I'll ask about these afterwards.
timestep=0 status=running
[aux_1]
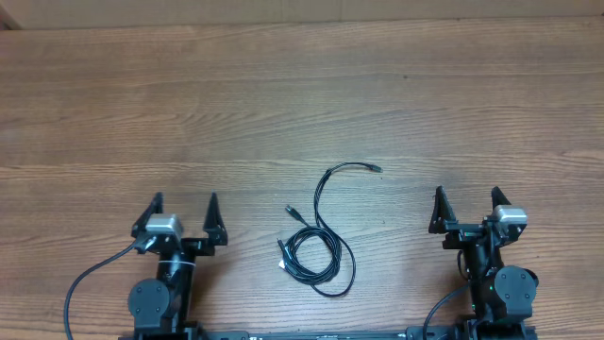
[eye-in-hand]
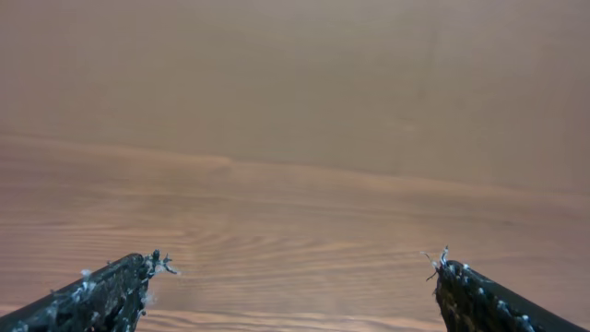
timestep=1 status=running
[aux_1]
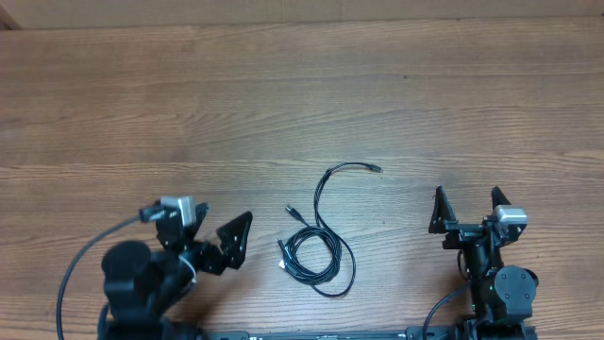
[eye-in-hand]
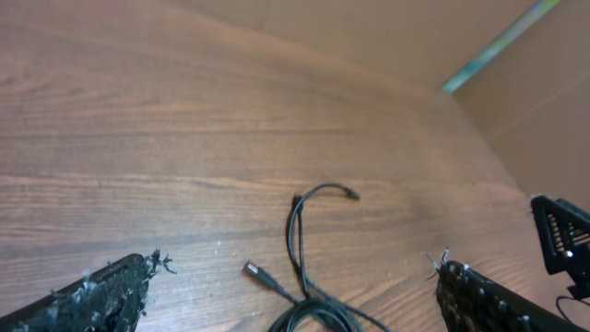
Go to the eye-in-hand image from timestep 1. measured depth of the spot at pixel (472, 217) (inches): 24.6
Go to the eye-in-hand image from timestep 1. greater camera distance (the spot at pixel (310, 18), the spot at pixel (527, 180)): spot at pixel (527, 180)
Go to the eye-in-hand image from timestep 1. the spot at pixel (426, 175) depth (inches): 24.7
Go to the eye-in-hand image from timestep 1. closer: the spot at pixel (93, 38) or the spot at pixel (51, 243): spot at pixel (51, 243)
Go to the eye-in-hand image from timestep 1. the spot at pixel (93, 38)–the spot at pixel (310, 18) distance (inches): 16.5
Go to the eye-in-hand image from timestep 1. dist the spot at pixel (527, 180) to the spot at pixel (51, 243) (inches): 41.4
